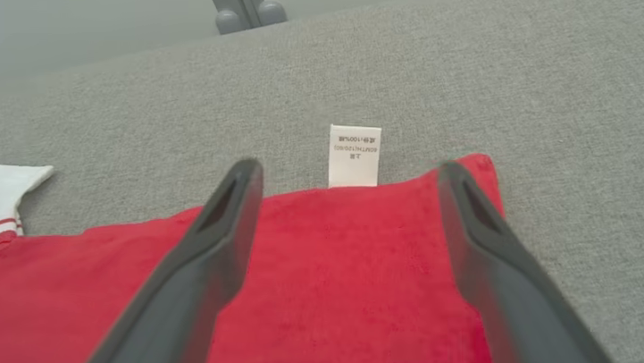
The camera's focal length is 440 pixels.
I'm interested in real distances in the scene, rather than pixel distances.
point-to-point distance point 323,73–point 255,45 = 90 millimetres
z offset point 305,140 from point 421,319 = 76 millimetres
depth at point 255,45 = 361 millimetres
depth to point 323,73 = 302 millimetres
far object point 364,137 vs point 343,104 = point 343,104
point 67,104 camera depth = 347 millimetres
